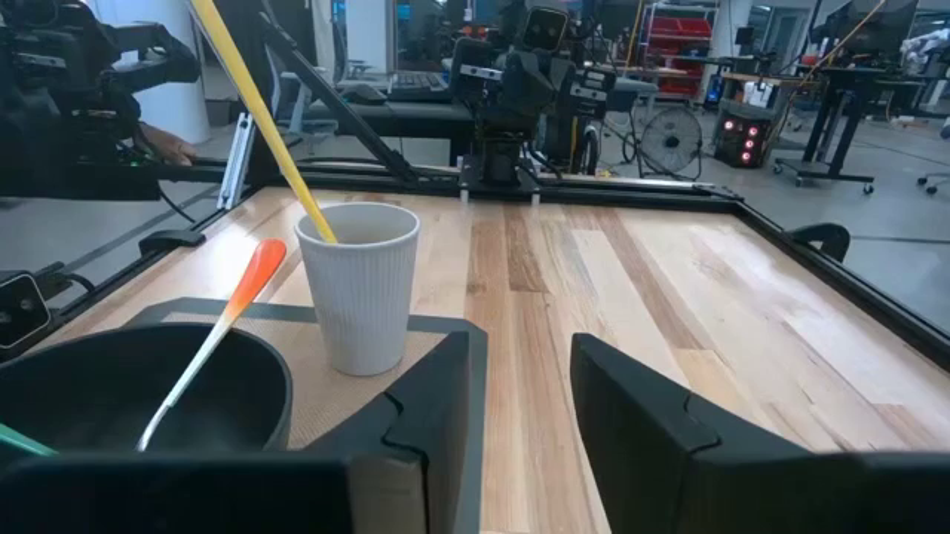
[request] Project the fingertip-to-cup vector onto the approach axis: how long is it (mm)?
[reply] 179
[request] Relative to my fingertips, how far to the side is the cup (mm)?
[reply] 81 to the left
